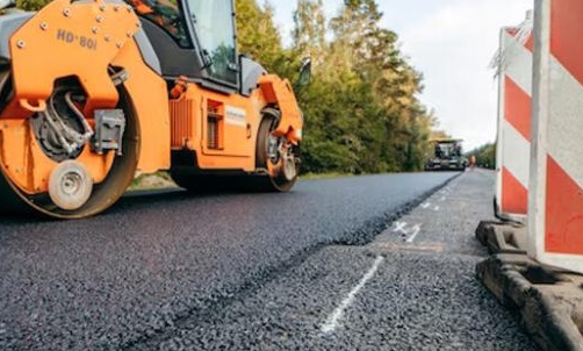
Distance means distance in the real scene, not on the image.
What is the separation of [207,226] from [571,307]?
2.39 meters

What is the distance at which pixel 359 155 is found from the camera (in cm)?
2323

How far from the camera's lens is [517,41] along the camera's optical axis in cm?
315

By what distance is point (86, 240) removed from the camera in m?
2.54

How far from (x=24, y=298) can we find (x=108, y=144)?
7.46 feet

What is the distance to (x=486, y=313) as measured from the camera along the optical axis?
5.30 ft

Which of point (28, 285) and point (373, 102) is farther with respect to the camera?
point (373, 102)

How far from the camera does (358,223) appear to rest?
3.57m

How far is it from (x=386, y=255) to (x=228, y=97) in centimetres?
355

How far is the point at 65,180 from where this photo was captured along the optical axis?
3.27 m

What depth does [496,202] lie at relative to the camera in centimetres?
347

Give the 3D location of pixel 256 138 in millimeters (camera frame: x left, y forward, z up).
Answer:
(513, 6210, 523)

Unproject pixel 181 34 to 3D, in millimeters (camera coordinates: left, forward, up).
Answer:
(1209, 4702, 1548)

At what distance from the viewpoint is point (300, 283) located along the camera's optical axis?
6.25ft

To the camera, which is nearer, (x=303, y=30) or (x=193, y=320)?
(x=193, y=320)

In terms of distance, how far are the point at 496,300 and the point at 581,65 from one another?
0.88 m

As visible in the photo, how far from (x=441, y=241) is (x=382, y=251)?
79 centimetres

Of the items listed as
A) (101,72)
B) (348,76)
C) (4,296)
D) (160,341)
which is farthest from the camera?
(348,76)

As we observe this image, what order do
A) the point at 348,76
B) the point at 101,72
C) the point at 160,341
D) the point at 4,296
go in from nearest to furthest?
the point at 160,341, the point at 4,296, the point at 101,72, the point at 348,76

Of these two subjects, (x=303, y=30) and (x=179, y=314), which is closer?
(x=179, y=314)

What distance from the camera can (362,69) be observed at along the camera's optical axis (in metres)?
31.7

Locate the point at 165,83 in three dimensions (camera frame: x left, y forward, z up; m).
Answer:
(1.25, 4.26, 0.92)

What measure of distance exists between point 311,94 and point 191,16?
51.2 ft
